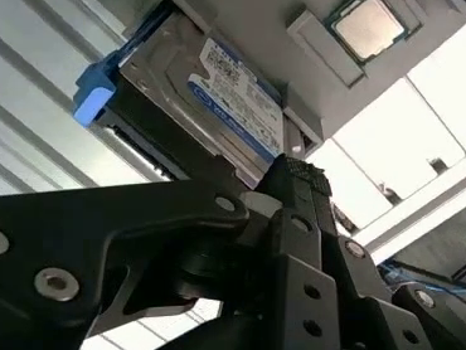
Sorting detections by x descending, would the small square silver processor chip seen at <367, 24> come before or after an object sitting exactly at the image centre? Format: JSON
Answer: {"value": "before"}
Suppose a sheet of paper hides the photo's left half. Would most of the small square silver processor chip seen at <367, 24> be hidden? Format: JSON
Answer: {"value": "no"}
